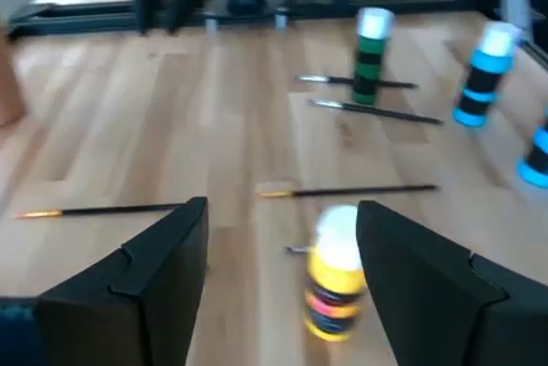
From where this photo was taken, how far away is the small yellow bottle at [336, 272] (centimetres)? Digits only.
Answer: 20.8
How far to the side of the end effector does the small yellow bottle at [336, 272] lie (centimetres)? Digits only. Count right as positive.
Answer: +3.5
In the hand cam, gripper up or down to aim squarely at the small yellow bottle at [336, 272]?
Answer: down
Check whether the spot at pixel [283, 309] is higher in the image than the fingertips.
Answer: no
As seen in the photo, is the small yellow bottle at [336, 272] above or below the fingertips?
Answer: below
